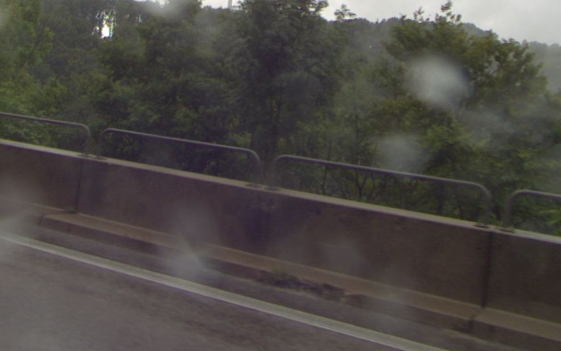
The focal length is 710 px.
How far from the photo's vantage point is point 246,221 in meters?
8.01

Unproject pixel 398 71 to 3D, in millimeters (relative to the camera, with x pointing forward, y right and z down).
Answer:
(18163, 2901, -2525)

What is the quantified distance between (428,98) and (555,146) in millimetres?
3096

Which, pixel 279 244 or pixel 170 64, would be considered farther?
pixel 170 64

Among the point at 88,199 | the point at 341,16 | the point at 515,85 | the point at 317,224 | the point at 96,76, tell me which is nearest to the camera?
the point at 317,224

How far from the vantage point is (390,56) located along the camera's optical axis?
58.0ft

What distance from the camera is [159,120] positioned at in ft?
49.1

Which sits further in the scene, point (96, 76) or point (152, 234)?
point (96, 76)

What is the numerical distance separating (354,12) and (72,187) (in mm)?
7694

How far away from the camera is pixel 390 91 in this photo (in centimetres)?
1867

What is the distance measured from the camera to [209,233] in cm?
821

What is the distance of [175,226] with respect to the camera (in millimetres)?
8426

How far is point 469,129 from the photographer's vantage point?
53.2ft

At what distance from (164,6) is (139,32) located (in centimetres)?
102

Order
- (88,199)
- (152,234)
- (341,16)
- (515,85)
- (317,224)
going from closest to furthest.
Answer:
1. (317,224)
2. (152,234)
3. (88,199)
4. (341,16)
5. (515,85)

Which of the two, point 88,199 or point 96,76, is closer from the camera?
point 88,199

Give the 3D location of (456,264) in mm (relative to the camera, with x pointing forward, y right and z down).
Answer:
(7164, 1657, 804)

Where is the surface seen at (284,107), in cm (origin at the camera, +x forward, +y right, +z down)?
(1512, 6, -140)

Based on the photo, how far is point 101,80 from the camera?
18.4 m

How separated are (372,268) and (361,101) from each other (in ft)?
31.8

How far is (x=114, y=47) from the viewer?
1545 centimetres

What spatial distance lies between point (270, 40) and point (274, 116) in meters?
1.81

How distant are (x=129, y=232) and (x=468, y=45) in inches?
395
